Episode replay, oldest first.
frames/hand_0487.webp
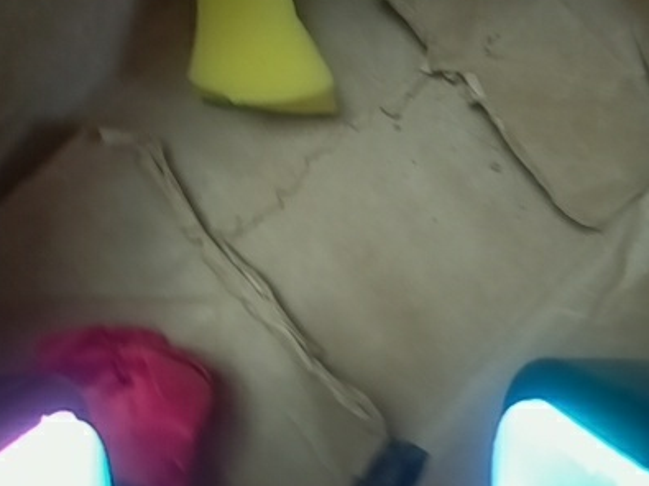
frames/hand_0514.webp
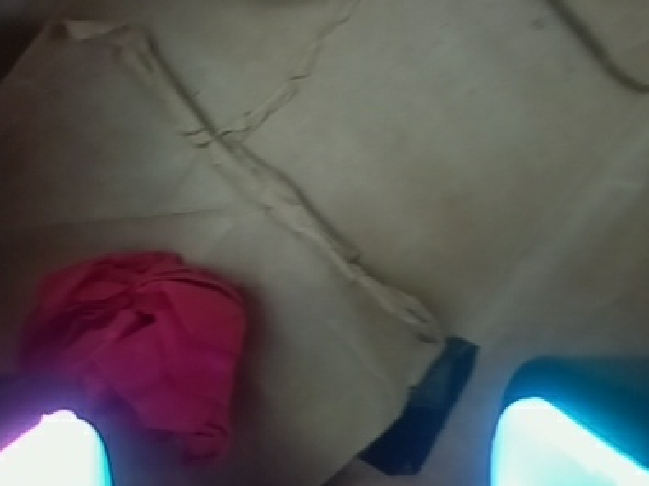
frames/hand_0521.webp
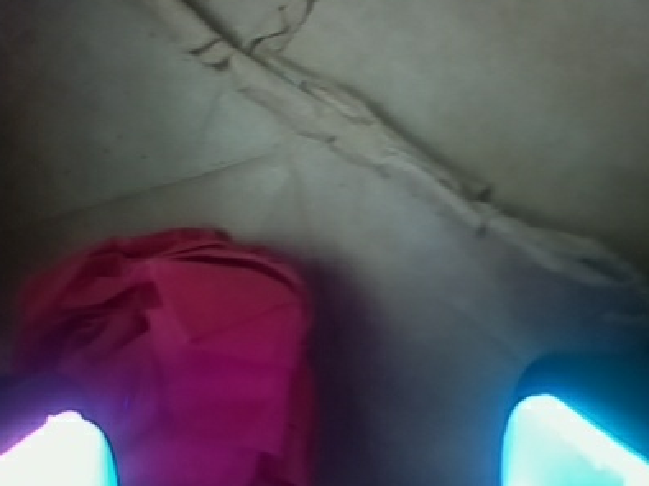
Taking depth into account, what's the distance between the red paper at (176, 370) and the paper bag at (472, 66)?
3.2 in

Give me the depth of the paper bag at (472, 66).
4.4 in

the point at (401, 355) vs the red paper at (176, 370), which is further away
the point at (401, 355)

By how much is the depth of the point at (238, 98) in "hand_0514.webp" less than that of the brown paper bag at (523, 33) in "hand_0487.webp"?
1.6 in

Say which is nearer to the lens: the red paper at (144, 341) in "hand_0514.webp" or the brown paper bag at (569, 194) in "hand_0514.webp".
the red paper

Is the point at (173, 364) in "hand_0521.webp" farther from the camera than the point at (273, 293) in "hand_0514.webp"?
no

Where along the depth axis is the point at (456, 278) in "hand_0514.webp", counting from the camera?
7.3 in

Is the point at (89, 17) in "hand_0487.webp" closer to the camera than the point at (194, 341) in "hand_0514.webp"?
no

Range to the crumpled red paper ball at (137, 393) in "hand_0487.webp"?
6.1 in

